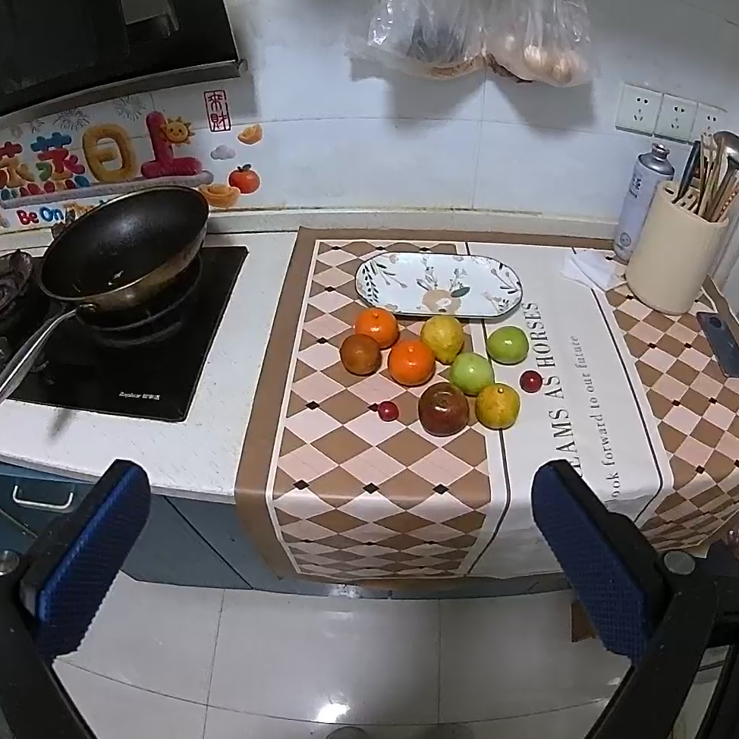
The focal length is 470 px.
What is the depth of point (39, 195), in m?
0.89
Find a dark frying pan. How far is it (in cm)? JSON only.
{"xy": [117, 255], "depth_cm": 78.2}
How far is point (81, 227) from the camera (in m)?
0.76
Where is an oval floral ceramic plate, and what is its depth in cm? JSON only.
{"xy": [396, 282], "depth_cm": 77.8}
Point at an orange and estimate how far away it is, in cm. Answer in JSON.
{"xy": [413, 364], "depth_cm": 61.2}
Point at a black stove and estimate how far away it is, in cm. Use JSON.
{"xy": [135, 364], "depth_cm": 68.0}
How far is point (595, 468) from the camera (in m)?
0.51
